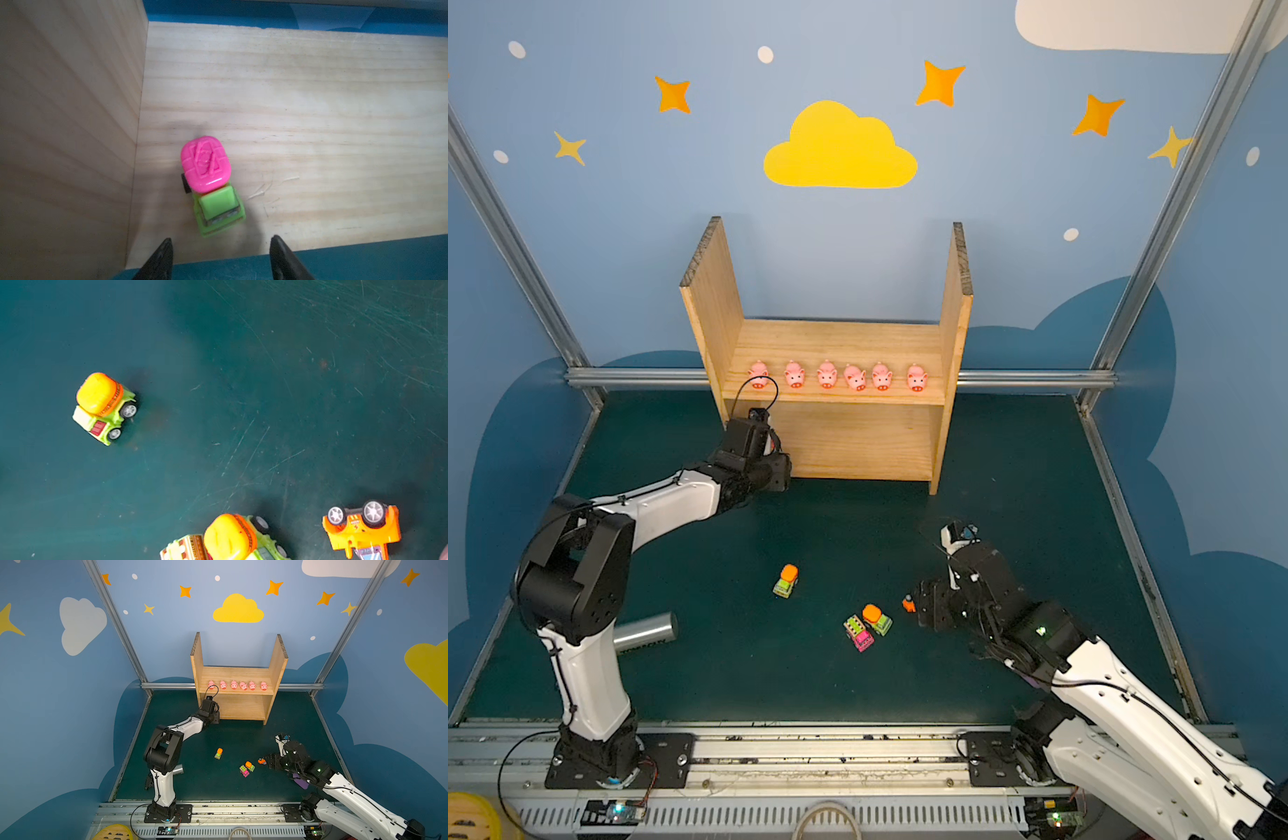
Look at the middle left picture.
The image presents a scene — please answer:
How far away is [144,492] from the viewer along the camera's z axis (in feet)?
1.005

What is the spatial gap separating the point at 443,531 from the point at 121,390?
26.7 centimetres

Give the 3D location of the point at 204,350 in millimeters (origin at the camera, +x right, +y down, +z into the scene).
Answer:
(-13, -56, 313)

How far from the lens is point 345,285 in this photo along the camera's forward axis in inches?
10.01

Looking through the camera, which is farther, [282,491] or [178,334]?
[178,334]

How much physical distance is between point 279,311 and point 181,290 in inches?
4.24

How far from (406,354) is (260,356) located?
114 mm

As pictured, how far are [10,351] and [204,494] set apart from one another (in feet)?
0.992

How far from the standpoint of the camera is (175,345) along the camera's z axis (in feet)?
1.092

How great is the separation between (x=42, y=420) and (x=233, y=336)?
213 mm

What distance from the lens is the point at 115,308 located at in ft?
1.276

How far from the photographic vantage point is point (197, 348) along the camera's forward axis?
31.8cm

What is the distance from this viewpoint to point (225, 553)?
212 mm

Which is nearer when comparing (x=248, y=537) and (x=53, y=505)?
(x=248, y=537)

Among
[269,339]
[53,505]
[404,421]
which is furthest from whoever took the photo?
[53,505]

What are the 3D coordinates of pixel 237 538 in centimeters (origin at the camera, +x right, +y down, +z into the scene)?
(0.9, 6.7, 21.0)

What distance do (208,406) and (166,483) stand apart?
0.067 m

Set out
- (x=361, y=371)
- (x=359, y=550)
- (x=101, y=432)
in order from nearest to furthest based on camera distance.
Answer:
(x=359, y=550)
(x=361, y=371)
(x=101, y=432)

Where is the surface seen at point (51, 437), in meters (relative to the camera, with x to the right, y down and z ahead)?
(-0.153, 0.017, 0.385)

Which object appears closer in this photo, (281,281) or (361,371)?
(361,371)

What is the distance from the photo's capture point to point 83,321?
0.409 m

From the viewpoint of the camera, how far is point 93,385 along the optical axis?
31.2 cm

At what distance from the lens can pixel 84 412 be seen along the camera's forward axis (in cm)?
32.1
